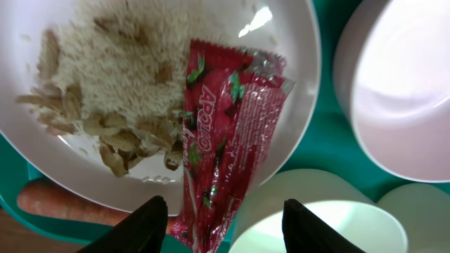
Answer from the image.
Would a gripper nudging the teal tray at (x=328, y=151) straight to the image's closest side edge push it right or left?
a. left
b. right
b. right
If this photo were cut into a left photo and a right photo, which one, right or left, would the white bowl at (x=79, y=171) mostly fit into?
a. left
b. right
a. left
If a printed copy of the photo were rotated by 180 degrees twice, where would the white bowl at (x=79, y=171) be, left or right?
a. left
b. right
a. left
